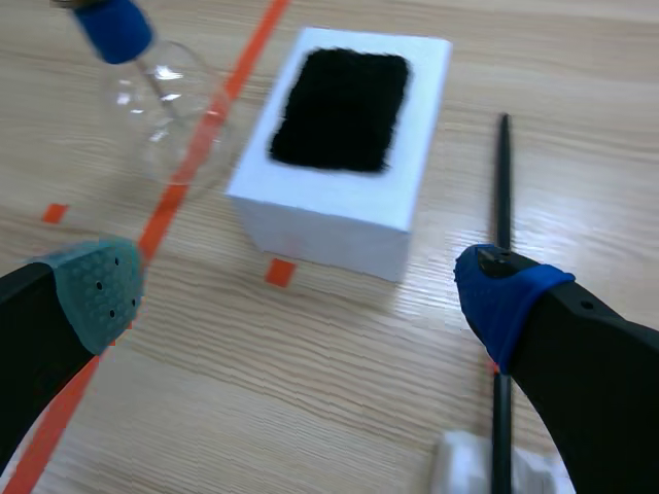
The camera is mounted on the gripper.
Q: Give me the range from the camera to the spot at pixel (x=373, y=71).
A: Around 259mm
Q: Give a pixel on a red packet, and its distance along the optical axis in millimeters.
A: Not in the image
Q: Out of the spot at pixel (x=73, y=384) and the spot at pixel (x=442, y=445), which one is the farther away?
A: The spot at pixel (x=73, y=384)
